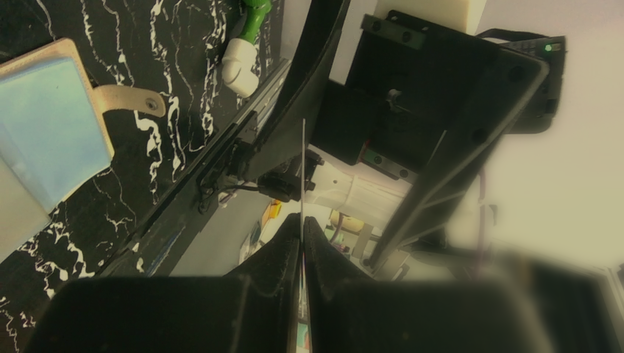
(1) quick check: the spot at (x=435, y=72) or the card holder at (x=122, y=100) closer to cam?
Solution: That's the spot at (x=435, y=72).
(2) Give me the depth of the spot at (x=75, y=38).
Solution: I'd estimate 21.1cm.
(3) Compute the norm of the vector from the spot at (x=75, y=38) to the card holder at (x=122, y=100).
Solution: Just about 5.2cm.
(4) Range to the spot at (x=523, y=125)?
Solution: 25.1cm or so.
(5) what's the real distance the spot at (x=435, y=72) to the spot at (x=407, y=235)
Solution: Roughly 9.4cm.
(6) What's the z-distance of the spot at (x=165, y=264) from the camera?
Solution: I'd say 44.7cm.
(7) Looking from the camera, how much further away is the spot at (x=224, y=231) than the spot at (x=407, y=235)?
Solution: I'd say 49.8cm.
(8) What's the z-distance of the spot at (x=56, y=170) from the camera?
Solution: 21.8cm, roughly.
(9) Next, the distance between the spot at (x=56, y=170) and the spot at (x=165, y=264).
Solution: About 26.3cm apart.
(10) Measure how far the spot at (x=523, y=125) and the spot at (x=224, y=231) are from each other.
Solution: Looks like 55.7cm.
